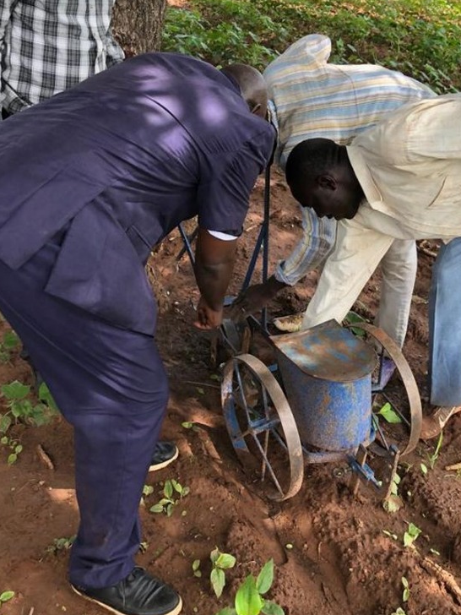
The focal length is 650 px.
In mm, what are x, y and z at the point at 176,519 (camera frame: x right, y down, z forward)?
(-212, 836, 2677)

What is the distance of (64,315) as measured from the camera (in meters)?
1.73

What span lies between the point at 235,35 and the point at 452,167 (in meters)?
5.44

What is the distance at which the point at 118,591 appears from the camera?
2.23 m

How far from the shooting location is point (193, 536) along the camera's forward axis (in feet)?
8.62

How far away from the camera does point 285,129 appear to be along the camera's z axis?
281cm

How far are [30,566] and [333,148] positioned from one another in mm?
1876

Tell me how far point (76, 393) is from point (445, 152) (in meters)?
1.47

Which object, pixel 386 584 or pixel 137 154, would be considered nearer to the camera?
pixel 137 154

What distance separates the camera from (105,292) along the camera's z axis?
1.69 m

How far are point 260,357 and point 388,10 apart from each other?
29.1 feet

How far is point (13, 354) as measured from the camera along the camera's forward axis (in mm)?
3320

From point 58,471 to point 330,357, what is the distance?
4.01 ft

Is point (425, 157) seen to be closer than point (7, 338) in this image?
Yes

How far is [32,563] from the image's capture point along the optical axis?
244 cm

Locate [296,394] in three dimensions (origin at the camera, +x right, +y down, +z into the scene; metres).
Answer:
(0.27, 0.35, 2.66)

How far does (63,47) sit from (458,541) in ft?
8.62

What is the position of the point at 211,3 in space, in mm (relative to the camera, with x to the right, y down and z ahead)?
(-291, -4657, 9664)

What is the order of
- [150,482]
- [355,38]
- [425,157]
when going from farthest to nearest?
[355,38]
[150,482]
[425,157]

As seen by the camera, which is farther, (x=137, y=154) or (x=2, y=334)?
(x=2, y=334)

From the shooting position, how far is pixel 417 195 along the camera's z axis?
2.48m

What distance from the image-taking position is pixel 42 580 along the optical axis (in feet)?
7.83

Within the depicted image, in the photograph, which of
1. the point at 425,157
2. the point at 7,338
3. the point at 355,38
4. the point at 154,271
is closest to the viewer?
the point at 425,157
